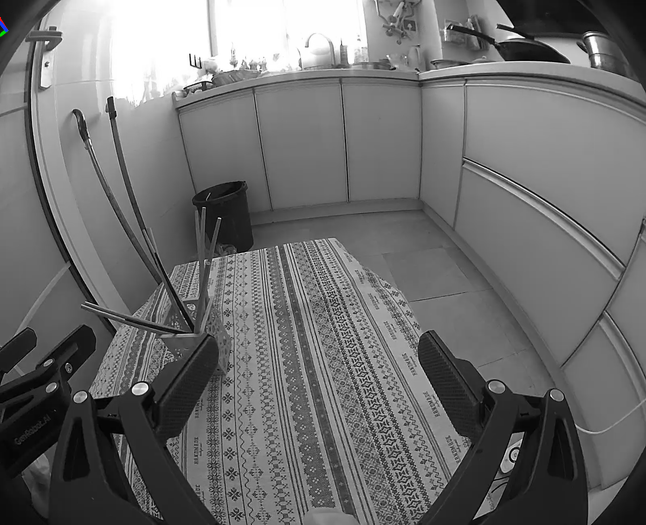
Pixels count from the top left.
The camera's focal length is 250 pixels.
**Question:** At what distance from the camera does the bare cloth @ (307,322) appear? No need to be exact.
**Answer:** approx. 411 mm

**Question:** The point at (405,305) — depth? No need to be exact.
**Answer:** approx. 426 mm

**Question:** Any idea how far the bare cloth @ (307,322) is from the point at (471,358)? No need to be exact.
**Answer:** approx. 504 mm

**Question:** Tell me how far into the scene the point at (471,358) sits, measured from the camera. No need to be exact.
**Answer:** approx. 570 mm

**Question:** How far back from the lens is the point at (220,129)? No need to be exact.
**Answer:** approx. 1000 mm

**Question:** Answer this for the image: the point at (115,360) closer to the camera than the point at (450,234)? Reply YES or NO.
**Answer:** YES

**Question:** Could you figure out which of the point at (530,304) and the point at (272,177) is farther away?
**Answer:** the point at (272,177)

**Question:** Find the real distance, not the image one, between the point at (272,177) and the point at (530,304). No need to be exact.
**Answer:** approx. 1205 mm

